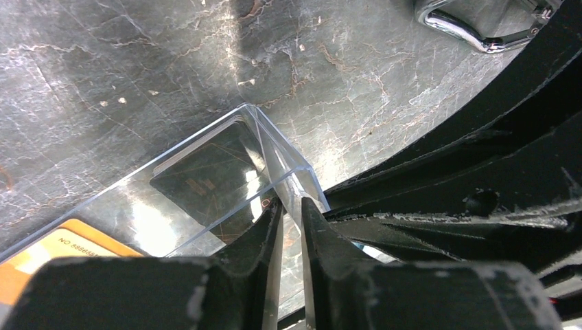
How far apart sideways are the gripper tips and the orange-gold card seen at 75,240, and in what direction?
115mm to the left, roughly.
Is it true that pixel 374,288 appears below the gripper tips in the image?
Yes.
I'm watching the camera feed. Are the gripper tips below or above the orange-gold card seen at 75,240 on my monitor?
The gripper tips appear above the orange-gold card seen at 75,240 in the photo.
